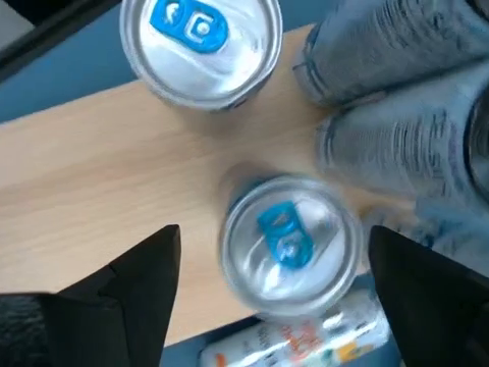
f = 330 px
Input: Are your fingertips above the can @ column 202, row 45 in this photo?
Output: no
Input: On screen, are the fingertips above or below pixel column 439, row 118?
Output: below
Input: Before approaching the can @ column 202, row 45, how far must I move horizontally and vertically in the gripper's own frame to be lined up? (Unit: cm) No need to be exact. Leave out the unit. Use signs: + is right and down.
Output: (-3, -6)
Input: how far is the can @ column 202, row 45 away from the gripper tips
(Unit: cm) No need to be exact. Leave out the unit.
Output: 7
